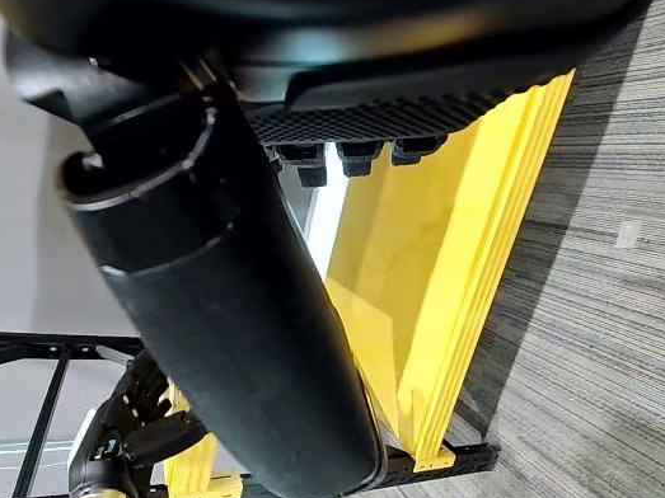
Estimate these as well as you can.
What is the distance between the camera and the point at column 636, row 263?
Roughly 56.9cm.

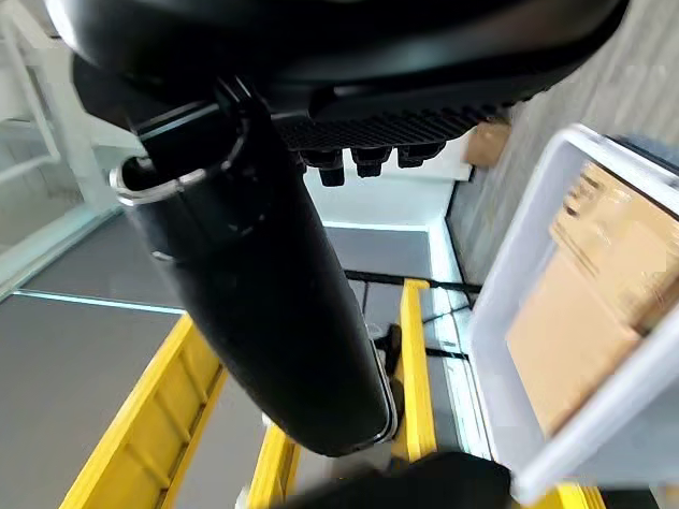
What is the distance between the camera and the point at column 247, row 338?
Roughly 6.7cm.

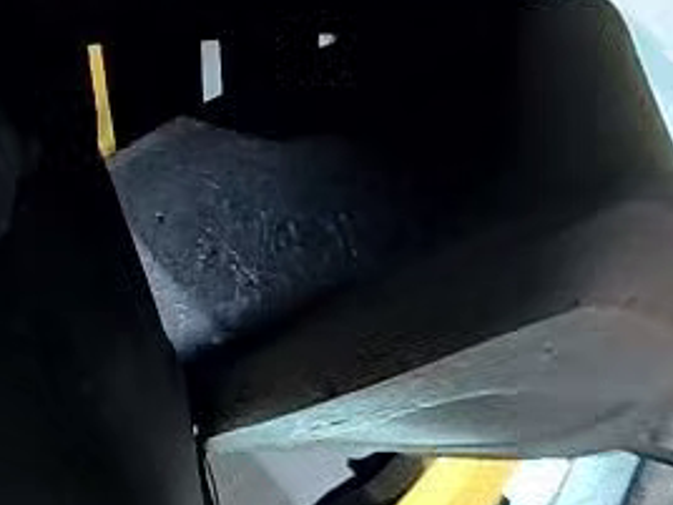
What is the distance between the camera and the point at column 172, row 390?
Roughly 6.8cm.

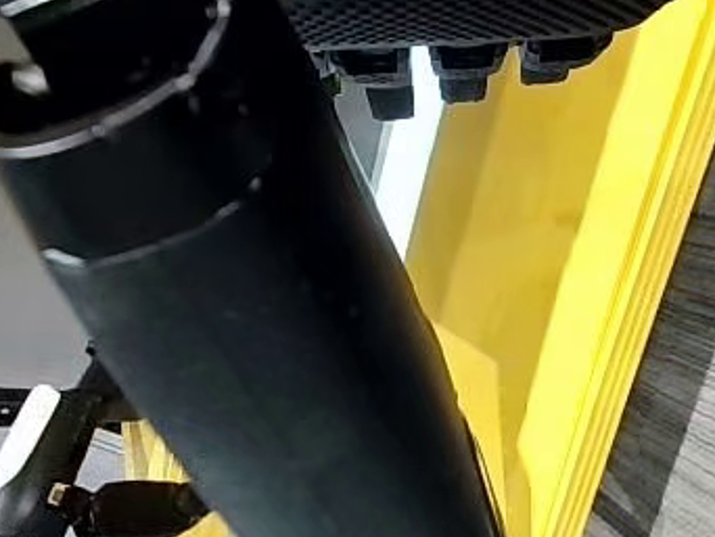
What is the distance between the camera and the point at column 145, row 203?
Roughly 5.8cm.

